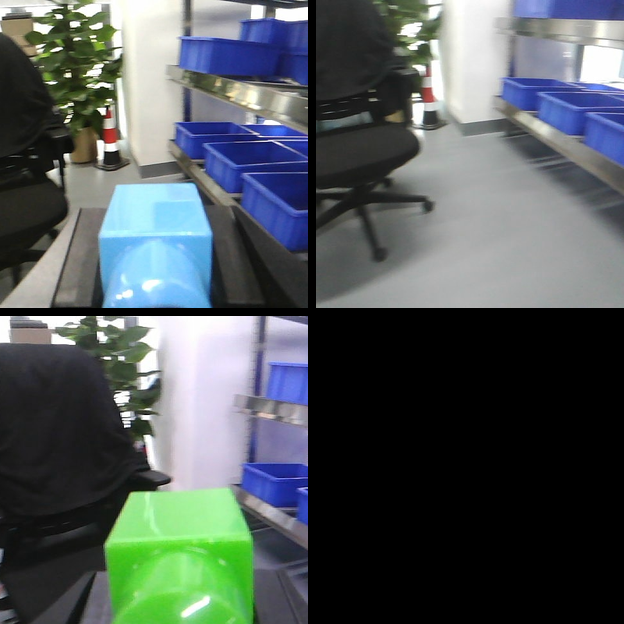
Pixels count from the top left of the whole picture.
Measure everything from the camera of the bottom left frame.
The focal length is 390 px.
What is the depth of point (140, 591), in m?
0.079
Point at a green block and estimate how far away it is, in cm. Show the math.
Pixel: (176, 538)
Endpoints: (109, 589), (254, 588)
Span in pixels = √((254 − 109)² + (589 − 588)²) = 145 px
Real span ≈ 3.2 cm
Distance = focal length × real span / span in pixels = 390 × 3.2 / 145 = 8.6 cm
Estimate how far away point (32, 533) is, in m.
1.368
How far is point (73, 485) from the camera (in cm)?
140.0
